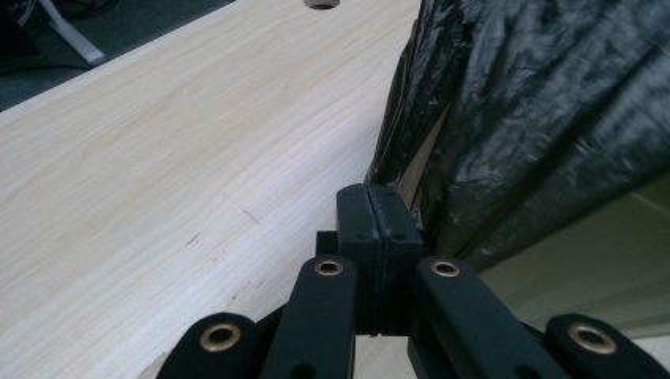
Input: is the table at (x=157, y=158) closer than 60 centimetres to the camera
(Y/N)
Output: Y
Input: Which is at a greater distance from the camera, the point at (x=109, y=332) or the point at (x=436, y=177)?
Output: the point at (x=109, y=332)
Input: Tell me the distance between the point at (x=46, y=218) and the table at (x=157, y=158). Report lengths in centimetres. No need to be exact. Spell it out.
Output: ten centimetres
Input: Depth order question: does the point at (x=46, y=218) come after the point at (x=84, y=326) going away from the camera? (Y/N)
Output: Y
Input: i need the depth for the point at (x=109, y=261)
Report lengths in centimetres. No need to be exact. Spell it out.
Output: twenty-five centimetres
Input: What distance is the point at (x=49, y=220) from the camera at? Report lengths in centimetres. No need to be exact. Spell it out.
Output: twenty-seven centimetres
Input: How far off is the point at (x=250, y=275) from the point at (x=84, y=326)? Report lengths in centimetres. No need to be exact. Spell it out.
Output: eleven centimetres
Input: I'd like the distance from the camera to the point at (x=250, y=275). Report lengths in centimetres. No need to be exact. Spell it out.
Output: twenty-five centimetres
